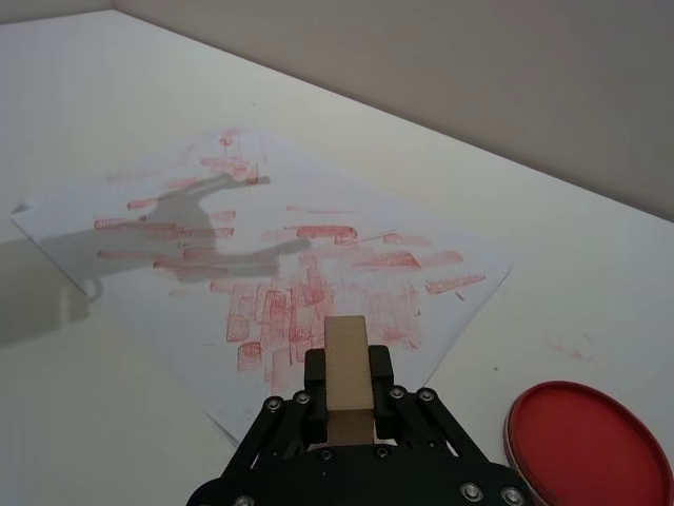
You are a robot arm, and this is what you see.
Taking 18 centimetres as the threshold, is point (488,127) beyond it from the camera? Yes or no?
Yes.
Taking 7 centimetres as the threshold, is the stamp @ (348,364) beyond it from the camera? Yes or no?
Yes.
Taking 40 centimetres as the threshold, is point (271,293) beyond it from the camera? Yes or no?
No.
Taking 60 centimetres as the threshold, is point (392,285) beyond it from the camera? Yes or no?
No.
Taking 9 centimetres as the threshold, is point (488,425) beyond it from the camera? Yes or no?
Yes.
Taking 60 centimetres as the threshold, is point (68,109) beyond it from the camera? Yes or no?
No.
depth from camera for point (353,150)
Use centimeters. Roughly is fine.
36 centimetres.
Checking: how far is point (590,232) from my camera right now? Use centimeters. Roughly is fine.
30 centimetres.
